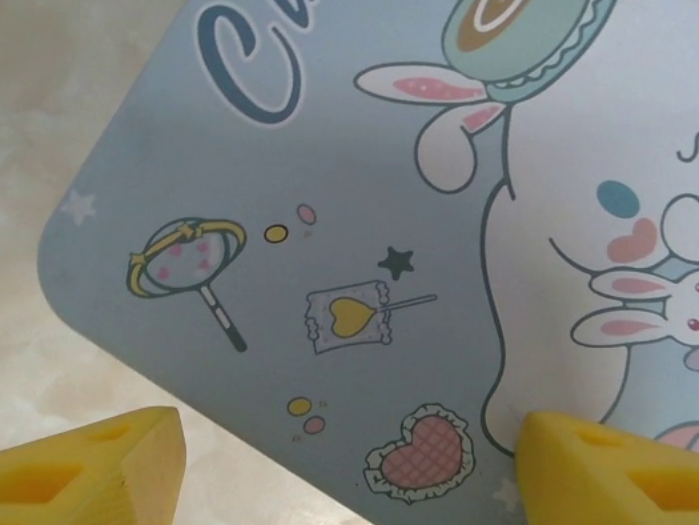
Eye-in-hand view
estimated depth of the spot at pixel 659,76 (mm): 93
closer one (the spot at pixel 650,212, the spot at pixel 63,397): spot at pixel 650,212
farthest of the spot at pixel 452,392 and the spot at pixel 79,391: spot at pixel 79,391
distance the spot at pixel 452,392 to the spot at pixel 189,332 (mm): 50
